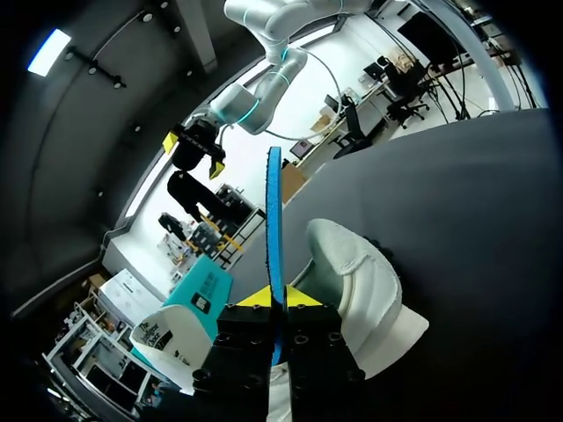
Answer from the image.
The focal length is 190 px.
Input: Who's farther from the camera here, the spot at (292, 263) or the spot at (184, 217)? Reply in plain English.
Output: The spot at (184, 217) is farther.
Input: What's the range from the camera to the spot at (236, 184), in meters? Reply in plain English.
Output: It's 3.11 m away.
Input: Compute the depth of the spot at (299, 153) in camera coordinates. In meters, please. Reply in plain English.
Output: Depth: 2.93 m.
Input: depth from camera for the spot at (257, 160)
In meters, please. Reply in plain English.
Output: Looks like 3.09 m.
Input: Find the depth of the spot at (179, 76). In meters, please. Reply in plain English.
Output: Depth: 2.19 m.
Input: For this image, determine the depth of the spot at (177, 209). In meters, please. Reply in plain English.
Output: 3.09 m or so.
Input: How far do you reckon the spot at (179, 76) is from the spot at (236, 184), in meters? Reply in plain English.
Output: Straight line: 2.29 m.
